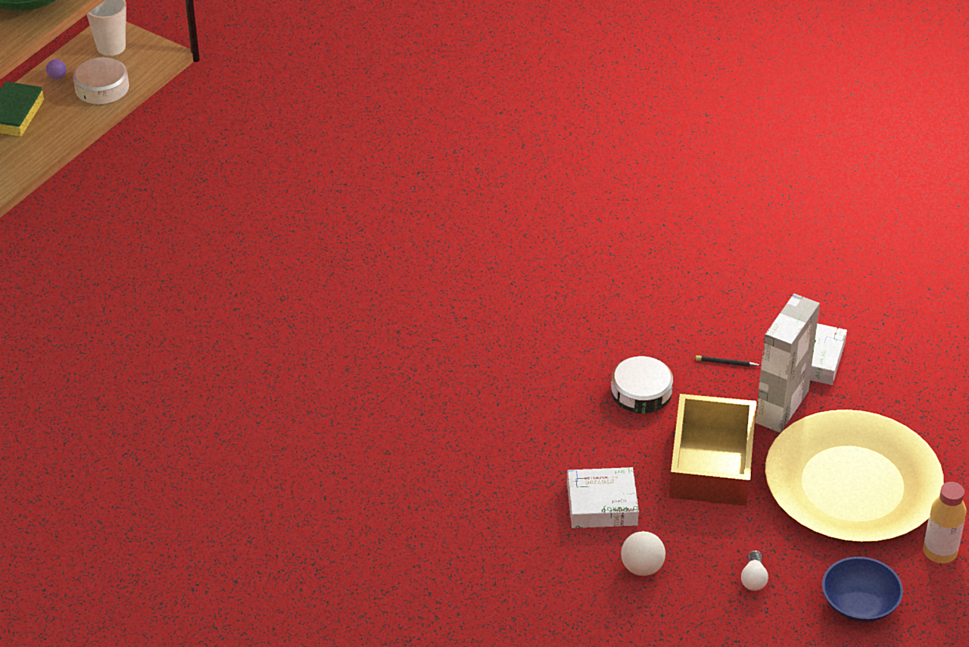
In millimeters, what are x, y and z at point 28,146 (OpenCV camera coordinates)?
(-706, -274, 3626)

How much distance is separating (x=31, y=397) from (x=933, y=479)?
1240mm

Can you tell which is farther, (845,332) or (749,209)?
(749,209)

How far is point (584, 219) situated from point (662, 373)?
0.38m

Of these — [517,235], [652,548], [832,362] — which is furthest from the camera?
[517,235]

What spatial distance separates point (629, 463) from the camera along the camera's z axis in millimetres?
3167

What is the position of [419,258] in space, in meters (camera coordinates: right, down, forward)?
(-0.097, -0.096, 3.464)

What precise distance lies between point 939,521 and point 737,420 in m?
0.34

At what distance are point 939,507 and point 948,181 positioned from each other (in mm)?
764

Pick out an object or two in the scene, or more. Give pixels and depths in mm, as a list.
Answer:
- box (786, 362): 3113 mm
- pen (725, 361): 3298 mm

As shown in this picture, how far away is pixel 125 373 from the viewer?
3293 mm

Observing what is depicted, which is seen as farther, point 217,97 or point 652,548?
point 217,97

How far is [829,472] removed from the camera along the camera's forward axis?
3.15 meters

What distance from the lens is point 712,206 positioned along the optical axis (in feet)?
11.63

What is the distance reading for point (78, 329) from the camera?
335.7 cm

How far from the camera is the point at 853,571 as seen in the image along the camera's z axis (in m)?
3.01

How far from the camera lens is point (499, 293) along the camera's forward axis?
340.9cm

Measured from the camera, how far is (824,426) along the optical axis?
3.19 meters
